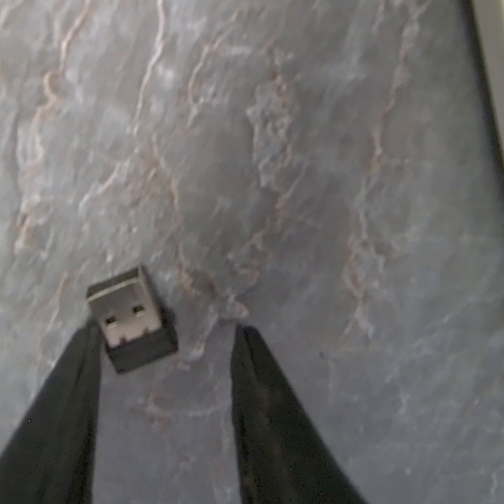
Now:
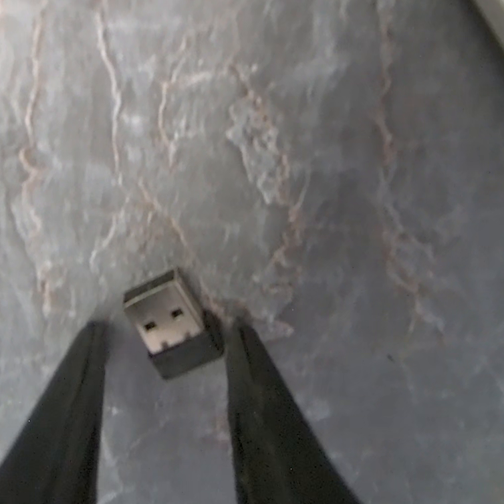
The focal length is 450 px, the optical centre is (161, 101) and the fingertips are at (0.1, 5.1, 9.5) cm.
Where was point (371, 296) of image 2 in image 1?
[323, 294]
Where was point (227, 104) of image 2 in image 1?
[255, 83]
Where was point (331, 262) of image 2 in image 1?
[299, 254]
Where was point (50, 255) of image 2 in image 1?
[41, 189]
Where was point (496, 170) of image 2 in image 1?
[451, 202]
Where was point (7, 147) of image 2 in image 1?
[34, 66]
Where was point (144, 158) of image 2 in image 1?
[164, 114]
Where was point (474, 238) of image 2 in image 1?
[418, 258]
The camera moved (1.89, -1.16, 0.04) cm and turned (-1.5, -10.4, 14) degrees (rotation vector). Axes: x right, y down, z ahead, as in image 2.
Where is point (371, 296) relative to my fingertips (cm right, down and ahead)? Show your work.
Same point in image 1: (323, 294)
Lens distortion: small
Without the rotation = (323, 294) rotated by (1.5, 10.4, -14) degrees = (466, 239)
Parallax in x = 466 - 371 = 95 px
Pixels from centre = 466 - 161 = 305 px
Depth = (focal length · move right - pixels from centre · move ahead) / parallax = (450 · 1.89 - 305 · 0.04) / 95 = (850.5 - 12.2) / 95 = 838.3 / 95 = 8.8 cm
Right of the camera ≈ 4.1 cm
Down from the camera ≈ 3.6 cm
Offset = (right, down, depth) - fingertips = (4.1, 3.6, 8.8) - (0.1, 5.1, 9.5) = (4.0, -1.5, -0.7) cm
Is that point where the fingertips would close? maybe
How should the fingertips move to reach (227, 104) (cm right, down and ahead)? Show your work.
Same point in image 1: (255, 83)
Lens distortion: small
Without the rotation = (255, 83) rotated by (1.5, 10.4, -14) degrees = (335, 36)
Parallax in x = 335 - 227 = 108 px
Pixels from centre = 335 - 161 = 174 px
Depth = (focal length · move right - pixels from centre · move ahead) / parallax = (450 · 1.89 - 174 · 0.04) / 108 = (850.5 - 6.96) / 108 = 843.54 / 108 = 7.8 cm
Right of the camera = (x - centre x) · depth / focal length = (227 - 161) · 7.8 / 450 = 1.1 cm
Down from the camera = (y - centre y) · depth / focal length = (104 - 101) · 7.8 / 450 = 0.1 cm
Offset = (right, down, depth) - fingertips = (1.1, 0.1, 7.8) - (0.1, 5.1, 9.5) = (1.0, -5.0, -1.7) cm
Is that point where the fingertips would close? no
